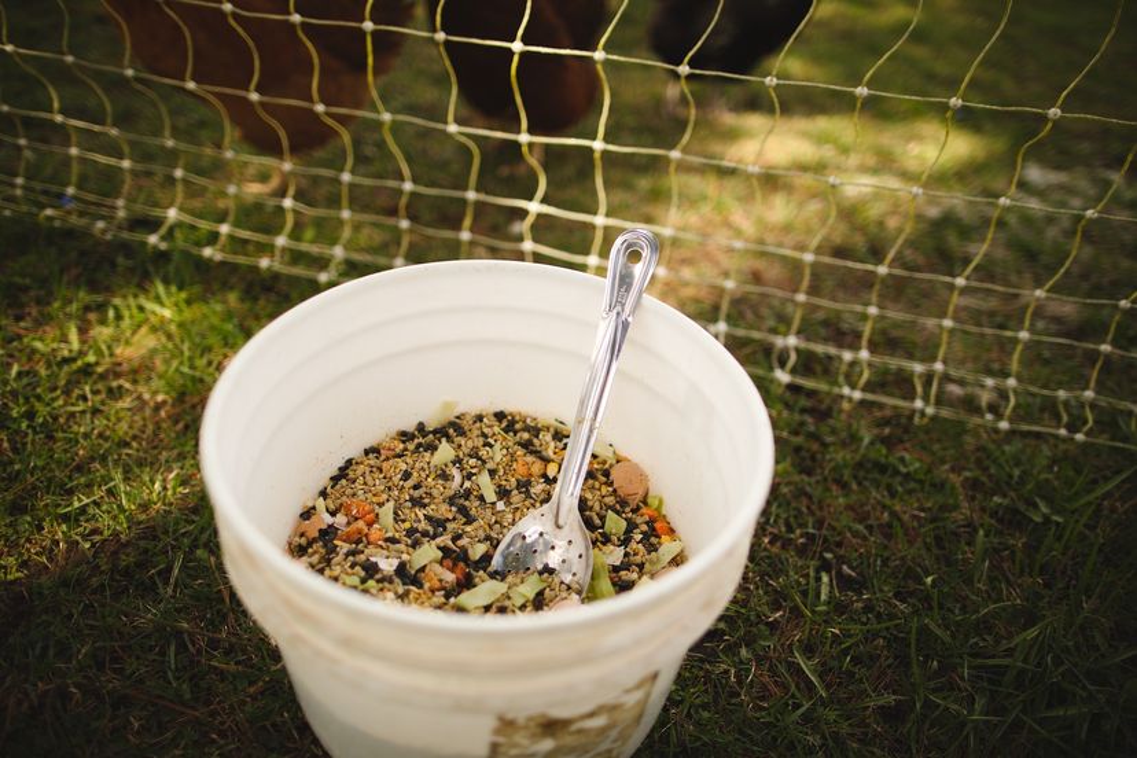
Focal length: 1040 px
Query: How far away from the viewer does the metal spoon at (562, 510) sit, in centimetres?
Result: 62.6 centimetres
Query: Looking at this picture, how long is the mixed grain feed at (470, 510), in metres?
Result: 0.239 metres
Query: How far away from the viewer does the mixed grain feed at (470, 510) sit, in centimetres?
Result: 68.8 centimetres
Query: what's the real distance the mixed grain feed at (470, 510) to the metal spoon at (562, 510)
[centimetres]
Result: 8.8 centimetres
